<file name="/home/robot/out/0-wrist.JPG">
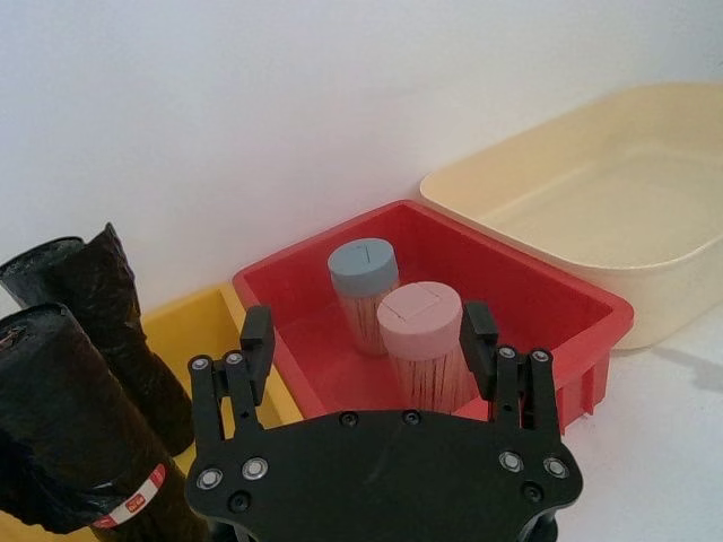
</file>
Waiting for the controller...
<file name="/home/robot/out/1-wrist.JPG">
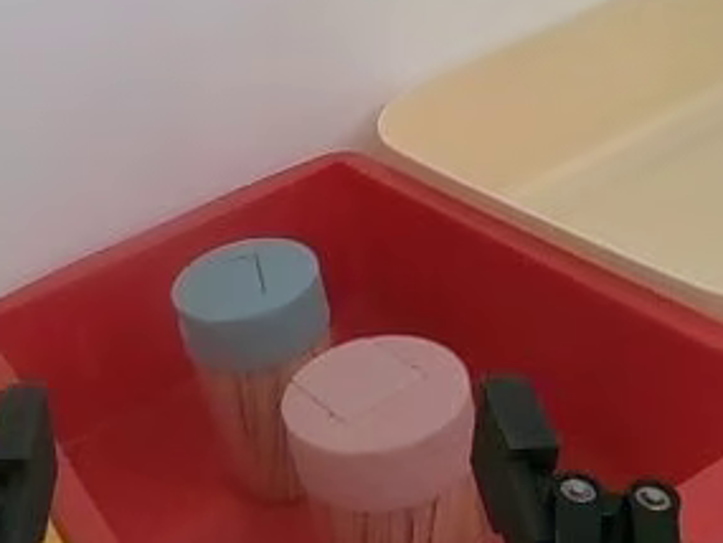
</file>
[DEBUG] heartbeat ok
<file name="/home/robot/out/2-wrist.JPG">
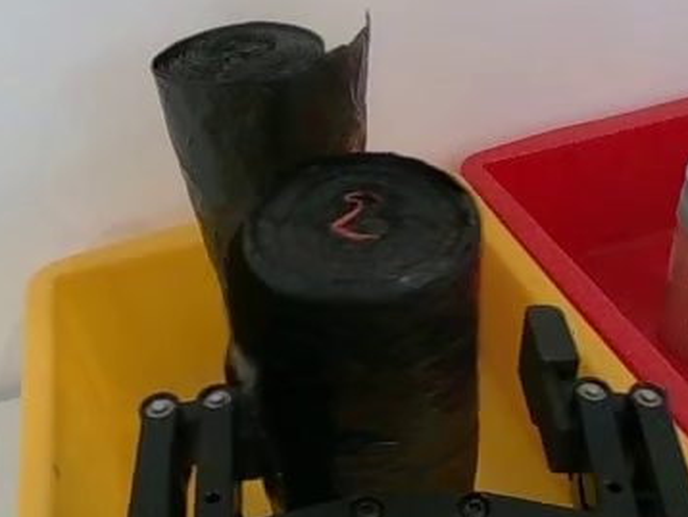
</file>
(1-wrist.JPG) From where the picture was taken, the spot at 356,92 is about 45 cm away.
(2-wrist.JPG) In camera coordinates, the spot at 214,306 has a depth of 33 cm.
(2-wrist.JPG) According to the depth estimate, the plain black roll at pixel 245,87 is 20 cm from the camera.
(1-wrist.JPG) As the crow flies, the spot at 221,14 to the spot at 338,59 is 6 cm.
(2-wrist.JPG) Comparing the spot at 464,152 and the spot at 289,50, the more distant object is the spot at 464,152.
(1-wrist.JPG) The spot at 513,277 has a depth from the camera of 35 cm.
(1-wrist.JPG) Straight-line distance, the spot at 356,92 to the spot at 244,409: 18 cm.
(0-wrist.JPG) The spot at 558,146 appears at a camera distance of 50 cm.
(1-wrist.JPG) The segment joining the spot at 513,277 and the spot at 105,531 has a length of 16 cm.
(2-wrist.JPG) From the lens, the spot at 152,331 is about 33 cm away.
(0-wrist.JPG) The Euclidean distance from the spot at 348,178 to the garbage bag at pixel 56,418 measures 30 cm.
